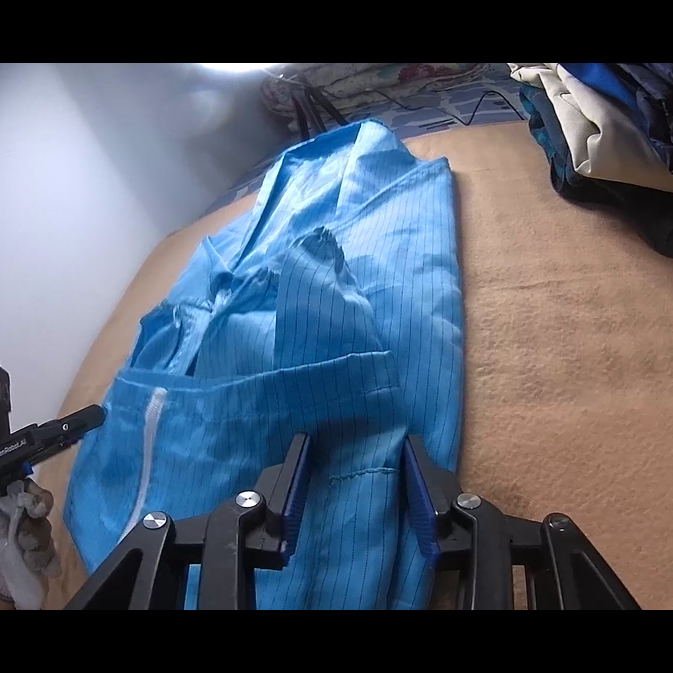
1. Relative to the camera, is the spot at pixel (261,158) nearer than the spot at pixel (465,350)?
No.
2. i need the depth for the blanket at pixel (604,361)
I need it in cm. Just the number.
9.1
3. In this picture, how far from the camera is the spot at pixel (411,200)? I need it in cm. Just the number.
21.5
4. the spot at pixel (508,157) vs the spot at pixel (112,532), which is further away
spot at pixel (508,157)
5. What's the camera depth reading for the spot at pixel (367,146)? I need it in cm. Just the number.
28.6
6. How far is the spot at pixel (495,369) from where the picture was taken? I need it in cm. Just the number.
11.4
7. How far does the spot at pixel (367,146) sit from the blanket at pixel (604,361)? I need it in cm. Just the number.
29.6
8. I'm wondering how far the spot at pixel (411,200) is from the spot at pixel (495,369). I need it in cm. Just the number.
15.3
